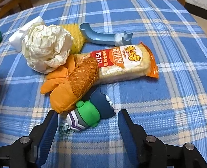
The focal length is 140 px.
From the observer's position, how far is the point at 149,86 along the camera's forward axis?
5.64 inches

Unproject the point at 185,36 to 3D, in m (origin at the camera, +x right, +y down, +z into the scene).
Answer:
(0.136, -0.074, 0.184)

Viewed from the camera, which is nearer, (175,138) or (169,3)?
(175,138)

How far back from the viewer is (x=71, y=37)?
0.143 metres

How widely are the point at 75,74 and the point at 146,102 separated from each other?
2.98 inches

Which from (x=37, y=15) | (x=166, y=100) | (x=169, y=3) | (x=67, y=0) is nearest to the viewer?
(x=166, y=100)

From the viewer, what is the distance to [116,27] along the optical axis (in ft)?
0.680

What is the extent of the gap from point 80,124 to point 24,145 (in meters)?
0.056

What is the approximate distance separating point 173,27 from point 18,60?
0.876ft

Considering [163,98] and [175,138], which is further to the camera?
[163,98]

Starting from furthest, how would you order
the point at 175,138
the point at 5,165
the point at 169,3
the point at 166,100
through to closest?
the point at 169,3 > the point at 166,100 > the point at 175,138 > the point at 5,165

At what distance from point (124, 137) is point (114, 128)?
0.085ft

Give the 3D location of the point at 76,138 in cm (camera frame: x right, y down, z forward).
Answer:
(-2.4, 5.2, 12.1)

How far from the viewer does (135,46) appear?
0.147m

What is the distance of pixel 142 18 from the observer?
0.218 metres

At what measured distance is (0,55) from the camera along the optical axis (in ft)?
0.682

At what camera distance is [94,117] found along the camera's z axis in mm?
117

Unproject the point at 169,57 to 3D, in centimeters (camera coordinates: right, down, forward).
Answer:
(8.7, -3.3, 16.2)

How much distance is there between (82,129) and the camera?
0.125 meters

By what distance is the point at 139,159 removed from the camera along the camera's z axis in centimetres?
6.7

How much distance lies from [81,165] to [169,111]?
0.320ft

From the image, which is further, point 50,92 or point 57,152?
point 50,92

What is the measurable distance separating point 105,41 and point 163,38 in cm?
8.9
